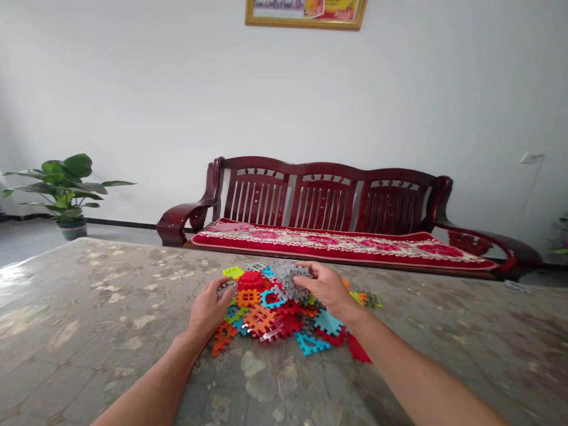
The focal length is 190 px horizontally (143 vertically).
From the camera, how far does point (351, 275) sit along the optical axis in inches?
24.12

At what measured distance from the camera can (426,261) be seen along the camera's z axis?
3.404ft

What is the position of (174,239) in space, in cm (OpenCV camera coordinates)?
(-53.6, 17.0, 87.2)

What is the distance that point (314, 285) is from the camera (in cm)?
33.2

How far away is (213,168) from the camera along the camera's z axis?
129.1 centimetres

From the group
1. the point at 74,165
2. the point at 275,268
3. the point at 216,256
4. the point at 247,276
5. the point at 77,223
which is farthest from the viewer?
the point at 77,223

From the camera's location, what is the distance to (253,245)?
3.127 feet

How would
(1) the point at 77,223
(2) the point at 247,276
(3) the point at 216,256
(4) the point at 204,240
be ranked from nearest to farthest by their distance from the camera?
(2) the point at 247,276
(3) the point at 216,256
(4) the point at 204,240
(1) the point at 77,223

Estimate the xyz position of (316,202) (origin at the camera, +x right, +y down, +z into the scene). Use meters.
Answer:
(0.239, -0.105, 1.432)

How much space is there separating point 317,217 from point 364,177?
0.520 m

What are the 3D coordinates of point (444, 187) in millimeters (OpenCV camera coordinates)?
(1108, -242, 1389)

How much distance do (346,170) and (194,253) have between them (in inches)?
49.71

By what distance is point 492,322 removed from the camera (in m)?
0.500

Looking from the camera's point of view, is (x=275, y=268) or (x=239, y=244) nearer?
(x=275, y=268)

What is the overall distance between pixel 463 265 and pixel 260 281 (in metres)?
1.155

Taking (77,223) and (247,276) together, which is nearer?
(247,276)

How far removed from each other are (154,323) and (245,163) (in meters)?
1.243

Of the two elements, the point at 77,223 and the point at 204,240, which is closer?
the point at 204,240

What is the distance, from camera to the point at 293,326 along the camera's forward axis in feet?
1.225

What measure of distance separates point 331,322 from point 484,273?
1.099m

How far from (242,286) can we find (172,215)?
2.182 feet

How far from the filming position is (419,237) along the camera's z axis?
1456 millimetres

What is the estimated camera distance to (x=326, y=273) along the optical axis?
0.358 meters
